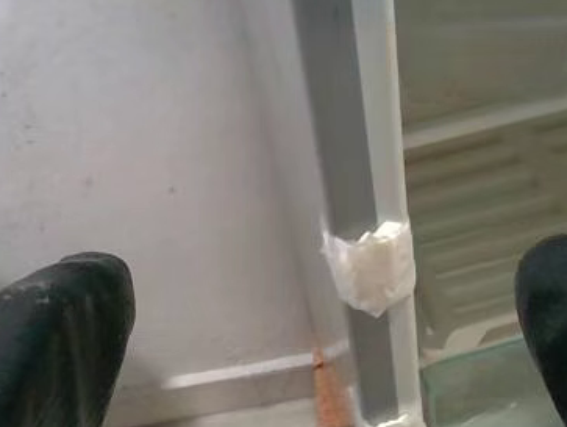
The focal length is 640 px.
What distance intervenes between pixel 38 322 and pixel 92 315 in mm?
14

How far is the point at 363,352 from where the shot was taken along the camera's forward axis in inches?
11.56

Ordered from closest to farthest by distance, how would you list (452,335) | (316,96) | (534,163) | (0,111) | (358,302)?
1. (316,96)
2. (358,302)
3. (452,335)
4. (534,163)
5. (0,111)

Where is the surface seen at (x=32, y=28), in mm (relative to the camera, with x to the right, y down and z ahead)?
(-254, -186, 654)

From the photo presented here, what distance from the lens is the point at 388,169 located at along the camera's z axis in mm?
242

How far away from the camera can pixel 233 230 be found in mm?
818

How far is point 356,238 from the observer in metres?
0.255

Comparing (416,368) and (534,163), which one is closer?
(416,368)

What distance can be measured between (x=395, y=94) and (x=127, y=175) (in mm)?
579

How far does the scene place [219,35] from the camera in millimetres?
670

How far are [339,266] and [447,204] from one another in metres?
0.294

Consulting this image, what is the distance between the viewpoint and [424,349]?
17.26 inches

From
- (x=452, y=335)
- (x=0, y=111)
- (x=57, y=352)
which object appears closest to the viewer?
(x=57, y=352)

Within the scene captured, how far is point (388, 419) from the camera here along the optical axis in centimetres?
33.2

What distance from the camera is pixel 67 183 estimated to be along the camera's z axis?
2.488ft

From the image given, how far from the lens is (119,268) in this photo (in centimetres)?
10.0

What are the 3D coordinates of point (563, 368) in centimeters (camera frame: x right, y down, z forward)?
(3.8, 2.1, 8.5)

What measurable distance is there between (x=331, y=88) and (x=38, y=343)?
163 mm

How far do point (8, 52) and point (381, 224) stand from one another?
549mm

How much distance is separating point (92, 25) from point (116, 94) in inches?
2.99

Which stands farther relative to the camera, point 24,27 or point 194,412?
point 194,412

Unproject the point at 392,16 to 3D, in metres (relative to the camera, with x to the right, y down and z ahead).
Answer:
(0.036, -0.064, 0.210)
